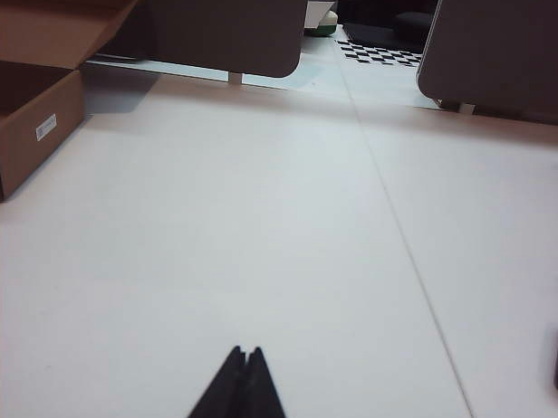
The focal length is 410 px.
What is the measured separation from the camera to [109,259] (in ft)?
1.03

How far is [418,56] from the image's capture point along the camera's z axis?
1.09m

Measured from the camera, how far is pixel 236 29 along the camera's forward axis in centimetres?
63.6

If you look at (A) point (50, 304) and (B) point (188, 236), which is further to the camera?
(B) point (188, 236)

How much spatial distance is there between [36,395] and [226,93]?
0.52 metres

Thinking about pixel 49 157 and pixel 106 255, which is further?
pixel 49 157

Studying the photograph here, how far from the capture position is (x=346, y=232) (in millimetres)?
382

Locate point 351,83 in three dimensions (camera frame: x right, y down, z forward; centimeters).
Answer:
(14.0, -24.2, 78.9)

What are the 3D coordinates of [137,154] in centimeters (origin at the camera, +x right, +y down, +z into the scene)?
(-15.4, -6.0, 45.2)

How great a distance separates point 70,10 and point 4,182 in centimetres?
36.1

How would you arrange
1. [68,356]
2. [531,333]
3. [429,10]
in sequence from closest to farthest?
[68,356] < [531,333] < [429,10]

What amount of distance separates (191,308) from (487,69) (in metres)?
0.62

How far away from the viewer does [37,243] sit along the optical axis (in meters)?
0.32

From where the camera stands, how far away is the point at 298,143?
53.1cm

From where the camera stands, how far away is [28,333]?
0.828ft

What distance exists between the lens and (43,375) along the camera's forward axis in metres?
0.23

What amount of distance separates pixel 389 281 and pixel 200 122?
1.096 feet

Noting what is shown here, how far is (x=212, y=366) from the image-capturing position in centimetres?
25.0

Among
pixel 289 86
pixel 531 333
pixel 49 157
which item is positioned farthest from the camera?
pixel 289 86

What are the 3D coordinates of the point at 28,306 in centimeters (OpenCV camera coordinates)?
(-16.0, 6.2, 26.9)

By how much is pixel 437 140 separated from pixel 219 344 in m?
0.47

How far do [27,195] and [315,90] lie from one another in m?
0.50

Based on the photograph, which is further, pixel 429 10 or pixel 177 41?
pixel 429 10
